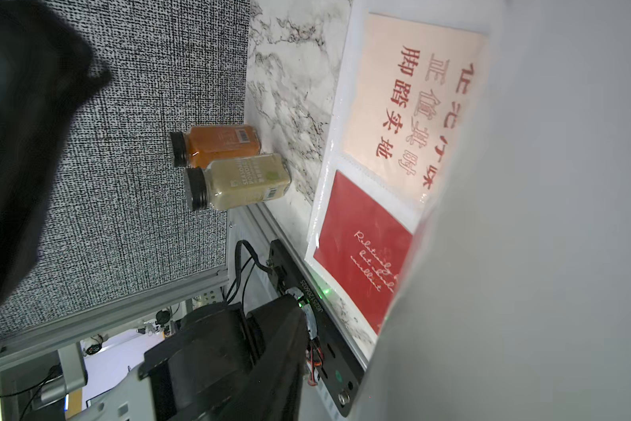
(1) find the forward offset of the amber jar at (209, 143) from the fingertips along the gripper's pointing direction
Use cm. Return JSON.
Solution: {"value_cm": 26.6}
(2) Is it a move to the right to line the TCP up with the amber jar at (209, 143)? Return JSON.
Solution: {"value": false}
